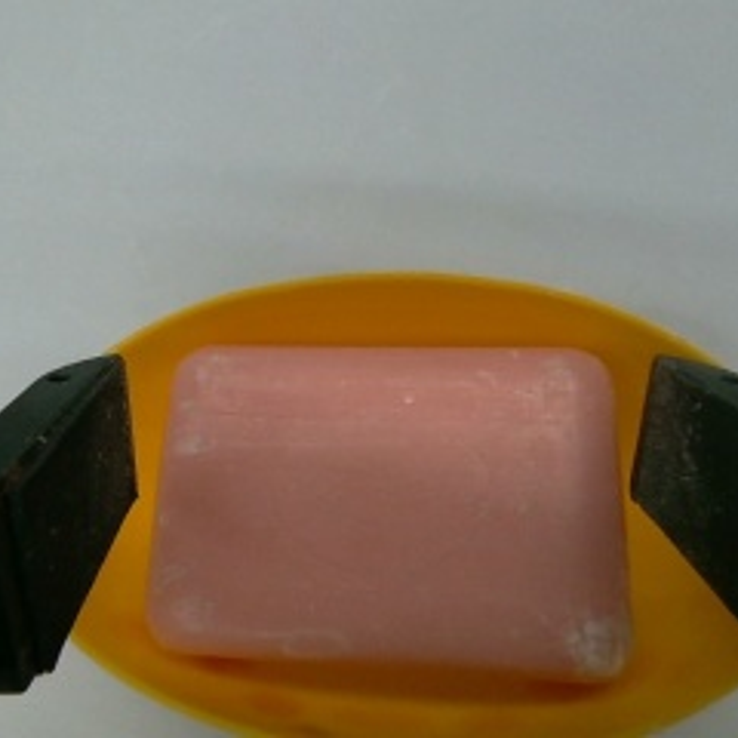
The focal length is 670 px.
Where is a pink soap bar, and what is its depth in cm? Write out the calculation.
Position in the image: (388, 518)
Opposite edges: (162, 487), (619, 518)
Size in pixels = √((619 − 162)² + (518 − 487)²) = 458 px
True size ≈ 7.2 cm
Distance = focal length × true size ÷ size in pixels = 670 × 7.2 ÷ 458 = 10.5 cm
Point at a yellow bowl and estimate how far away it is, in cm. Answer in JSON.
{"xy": [259, 699], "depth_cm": 10.1}
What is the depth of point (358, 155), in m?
0.193
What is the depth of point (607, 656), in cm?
9.5
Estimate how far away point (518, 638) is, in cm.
9.7
